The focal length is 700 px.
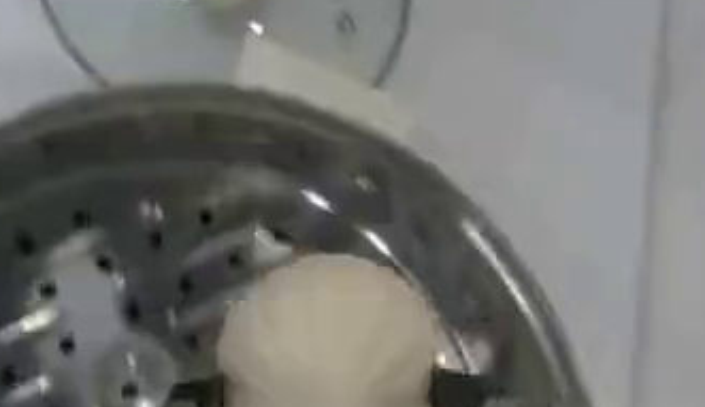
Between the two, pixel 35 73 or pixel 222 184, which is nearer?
pixel 222 184

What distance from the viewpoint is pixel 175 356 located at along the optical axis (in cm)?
27.9

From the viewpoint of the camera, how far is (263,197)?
29.9 centimetres

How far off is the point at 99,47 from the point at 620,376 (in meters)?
0.456

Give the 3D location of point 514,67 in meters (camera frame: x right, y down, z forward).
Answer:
(0.133, -0.113, 0.593)

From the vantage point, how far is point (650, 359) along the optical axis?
1.817ft

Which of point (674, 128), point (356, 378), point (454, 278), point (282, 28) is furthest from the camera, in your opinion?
point (674, 128)

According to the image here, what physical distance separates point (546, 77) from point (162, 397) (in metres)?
0.446

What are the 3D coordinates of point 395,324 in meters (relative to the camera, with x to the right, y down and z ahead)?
(0.012, 0.036, 0.207)

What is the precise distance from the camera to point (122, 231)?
28.4 centimetres

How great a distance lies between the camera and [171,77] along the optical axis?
477mm

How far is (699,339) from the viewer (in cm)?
52.0

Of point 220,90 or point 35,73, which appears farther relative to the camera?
point 35,73

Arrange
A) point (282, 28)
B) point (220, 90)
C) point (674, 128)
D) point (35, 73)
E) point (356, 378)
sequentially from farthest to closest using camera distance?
point (674, 128) → point (282, 28) → point (35, 73) → point (220, 90) → point (356, 378)

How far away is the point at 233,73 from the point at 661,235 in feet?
1.213

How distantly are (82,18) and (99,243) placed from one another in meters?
0.247

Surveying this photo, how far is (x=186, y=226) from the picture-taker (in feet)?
0.966

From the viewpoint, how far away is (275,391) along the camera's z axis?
0.631 ft

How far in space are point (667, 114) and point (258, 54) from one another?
367 millimetres

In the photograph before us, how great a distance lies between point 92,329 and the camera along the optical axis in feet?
0.885

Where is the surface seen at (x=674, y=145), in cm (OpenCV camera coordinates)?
(27.1, -4.8, 61.1)

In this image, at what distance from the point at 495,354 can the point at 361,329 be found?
108 millimetres

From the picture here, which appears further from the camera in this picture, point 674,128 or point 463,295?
point 674,128
